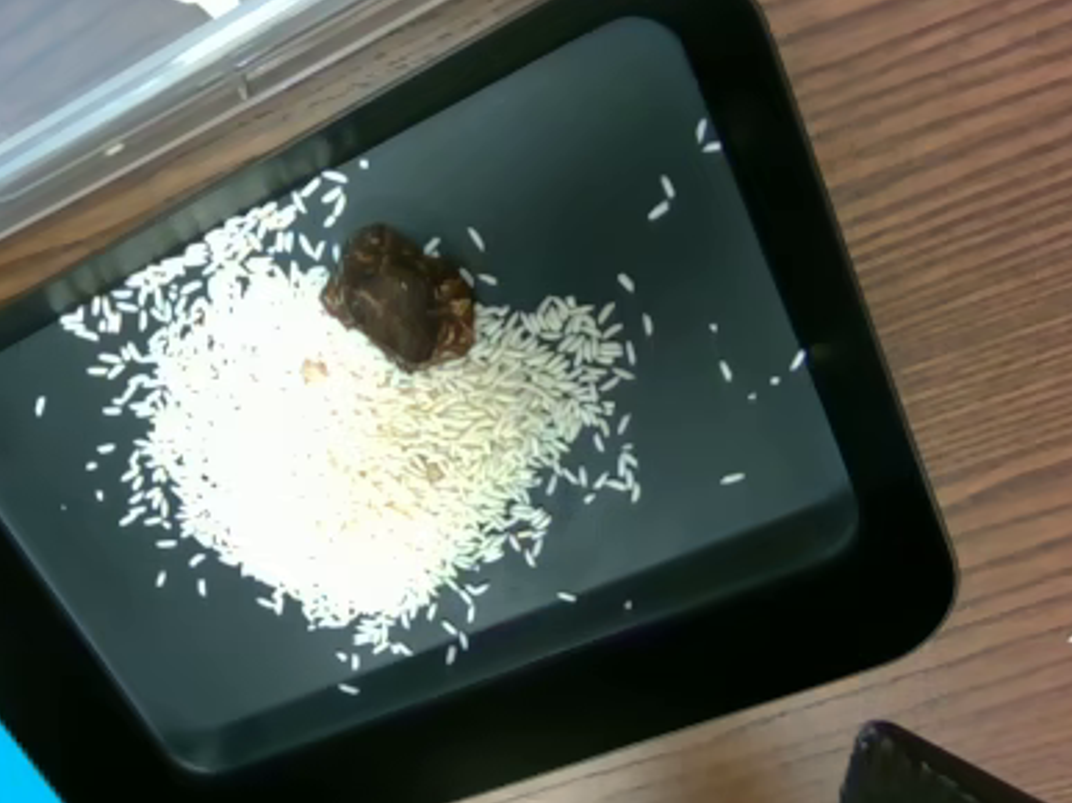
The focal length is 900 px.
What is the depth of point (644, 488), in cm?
26.8
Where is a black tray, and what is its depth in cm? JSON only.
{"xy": [159, 690], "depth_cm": 31.8}
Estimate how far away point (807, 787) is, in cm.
30.4
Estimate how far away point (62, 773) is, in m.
0.29
